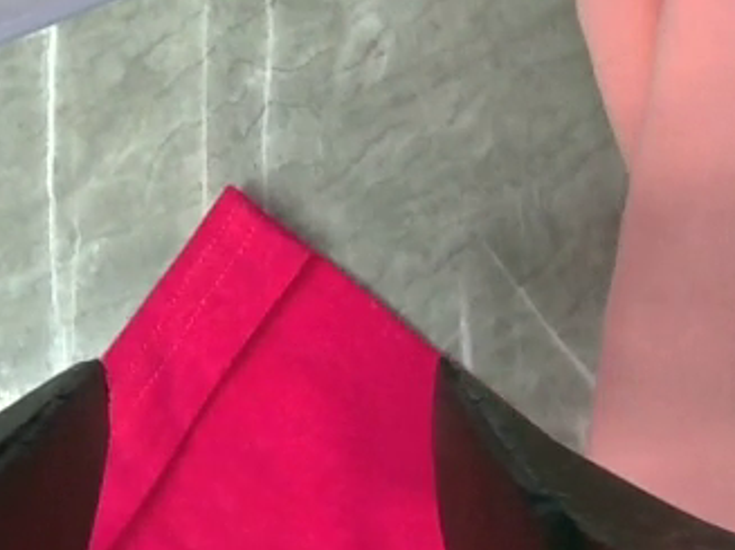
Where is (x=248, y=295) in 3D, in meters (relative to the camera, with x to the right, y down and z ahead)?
(-0.031, 0.005, 0.228)

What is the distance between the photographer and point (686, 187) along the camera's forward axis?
0.17 metres

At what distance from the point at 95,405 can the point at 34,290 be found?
0.371 ft

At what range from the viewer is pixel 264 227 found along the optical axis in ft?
0.74

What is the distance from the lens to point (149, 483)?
0.23 metres

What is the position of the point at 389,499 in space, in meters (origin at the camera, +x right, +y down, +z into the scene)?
(0.005, 0.058, 0.231)

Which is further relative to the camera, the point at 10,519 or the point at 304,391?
the point at 304,391

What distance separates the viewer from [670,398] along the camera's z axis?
0.18m

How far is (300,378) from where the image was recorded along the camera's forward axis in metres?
0.23

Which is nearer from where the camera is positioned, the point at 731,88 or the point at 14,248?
the point at 731,88

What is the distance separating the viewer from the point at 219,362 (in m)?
0.23

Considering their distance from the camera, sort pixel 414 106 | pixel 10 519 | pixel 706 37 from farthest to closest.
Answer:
pixel 414 106, pixel 706 37, pixel 10 519

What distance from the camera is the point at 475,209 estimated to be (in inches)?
8.92

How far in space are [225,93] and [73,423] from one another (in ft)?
0.42

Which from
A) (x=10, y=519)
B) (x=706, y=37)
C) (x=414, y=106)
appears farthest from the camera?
(x=414, y=106)

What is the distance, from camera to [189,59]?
0.23 metres

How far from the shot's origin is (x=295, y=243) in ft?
0.74

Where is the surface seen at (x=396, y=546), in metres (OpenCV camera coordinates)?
(0.007, 0.071, 0.231)

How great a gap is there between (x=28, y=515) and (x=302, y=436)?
0.13 metres

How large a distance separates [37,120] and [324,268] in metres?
0.09

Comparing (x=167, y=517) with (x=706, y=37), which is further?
(x=167, y=517)

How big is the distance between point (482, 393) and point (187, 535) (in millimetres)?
138

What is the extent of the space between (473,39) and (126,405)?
0.429ft
